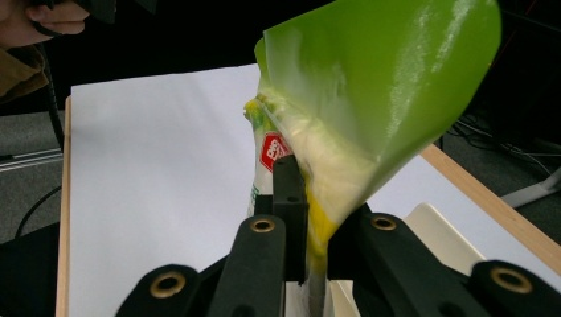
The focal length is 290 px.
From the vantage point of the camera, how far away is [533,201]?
138.8 cm

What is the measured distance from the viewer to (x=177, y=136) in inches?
17.80

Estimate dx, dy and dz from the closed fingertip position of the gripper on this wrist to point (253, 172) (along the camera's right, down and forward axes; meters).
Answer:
(-0.047, 0.014, 0.302)

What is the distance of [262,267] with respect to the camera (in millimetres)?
56

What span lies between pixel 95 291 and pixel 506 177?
1.845 meters

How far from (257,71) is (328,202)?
59.2cm

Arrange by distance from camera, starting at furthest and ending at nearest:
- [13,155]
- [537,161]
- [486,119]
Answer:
[486,119] → [537,161] → [13,155]

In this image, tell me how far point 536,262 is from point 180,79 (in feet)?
2.072

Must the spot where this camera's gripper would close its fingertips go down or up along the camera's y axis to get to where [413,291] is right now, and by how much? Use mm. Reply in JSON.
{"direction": "down", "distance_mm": 17}

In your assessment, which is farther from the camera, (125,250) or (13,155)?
(13,155)

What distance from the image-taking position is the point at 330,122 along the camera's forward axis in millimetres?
80

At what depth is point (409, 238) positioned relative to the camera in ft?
0.216

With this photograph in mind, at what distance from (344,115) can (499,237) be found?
430 mm

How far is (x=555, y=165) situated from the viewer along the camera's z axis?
5.133 ft

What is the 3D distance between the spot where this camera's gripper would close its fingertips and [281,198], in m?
0.035

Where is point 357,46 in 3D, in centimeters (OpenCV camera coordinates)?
(1.7, -2.5, 6.4)

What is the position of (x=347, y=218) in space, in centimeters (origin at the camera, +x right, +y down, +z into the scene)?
(1.8, 1.7, 7.9)

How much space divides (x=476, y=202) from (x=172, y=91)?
546 mm

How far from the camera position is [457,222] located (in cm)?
39.0

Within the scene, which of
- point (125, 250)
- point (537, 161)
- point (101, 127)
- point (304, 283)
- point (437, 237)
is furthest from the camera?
point (537, 161)

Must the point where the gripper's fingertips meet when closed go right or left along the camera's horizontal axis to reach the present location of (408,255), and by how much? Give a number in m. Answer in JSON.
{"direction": "right", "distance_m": 0.018}

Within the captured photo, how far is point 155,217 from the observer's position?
34.5 cm

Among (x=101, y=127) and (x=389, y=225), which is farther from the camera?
(x=101, y=127)

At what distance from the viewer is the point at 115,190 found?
14.41 inches

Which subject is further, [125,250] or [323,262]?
[125,250]

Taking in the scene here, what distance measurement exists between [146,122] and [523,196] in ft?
5.453

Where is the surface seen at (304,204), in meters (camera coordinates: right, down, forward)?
(0.007, 0.012, 0.078)
